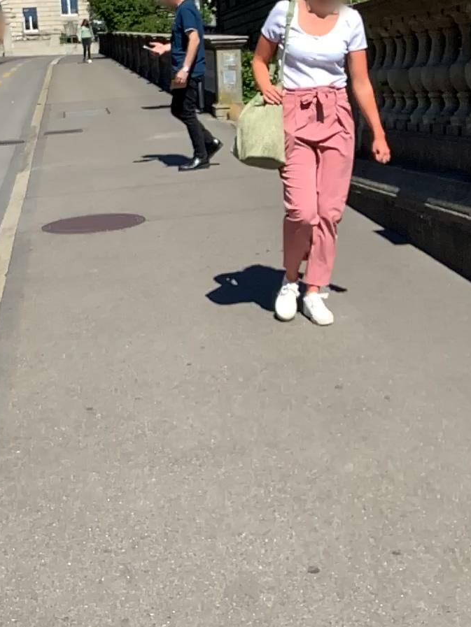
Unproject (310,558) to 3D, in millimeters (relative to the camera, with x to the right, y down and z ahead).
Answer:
(192, 627, 2905)

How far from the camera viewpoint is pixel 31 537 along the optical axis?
3.14 m

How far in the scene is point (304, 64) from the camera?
4828 mm

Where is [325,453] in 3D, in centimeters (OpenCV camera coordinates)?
(29, 44, 358)

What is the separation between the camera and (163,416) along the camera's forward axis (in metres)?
4.00

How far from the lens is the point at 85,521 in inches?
126

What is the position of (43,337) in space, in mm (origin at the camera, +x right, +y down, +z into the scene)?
(-857, 107, 4970)

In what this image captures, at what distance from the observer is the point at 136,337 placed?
4.92 metres

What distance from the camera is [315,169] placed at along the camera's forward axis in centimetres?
486

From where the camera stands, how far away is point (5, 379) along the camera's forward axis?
4482mm

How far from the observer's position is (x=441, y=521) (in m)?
3.05

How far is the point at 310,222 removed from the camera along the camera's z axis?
4.94 metres
